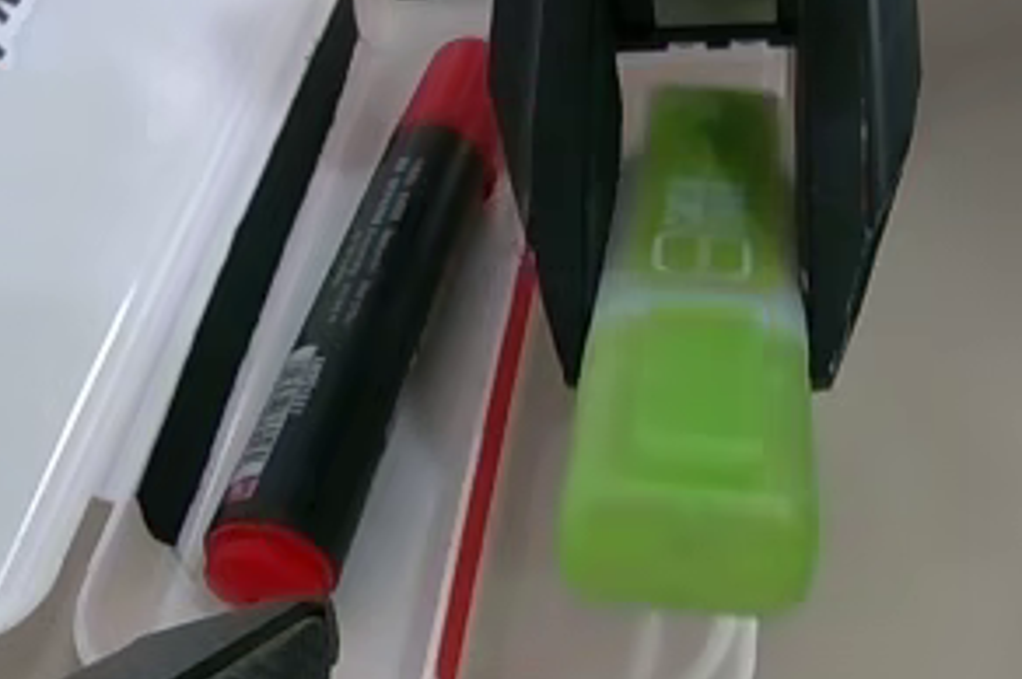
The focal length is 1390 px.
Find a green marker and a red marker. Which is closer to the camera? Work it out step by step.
Green marker: pixel (698, 358), depth ~ 15.4 cm
Red marker: pixel (355, 316), depth ~ 21.1 cm
Comparison: 15.4 < 21.1
Closer: green marker
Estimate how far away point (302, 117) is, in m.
0.25
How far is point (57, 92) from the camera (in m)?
0.22
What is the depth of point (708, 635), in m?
0.19
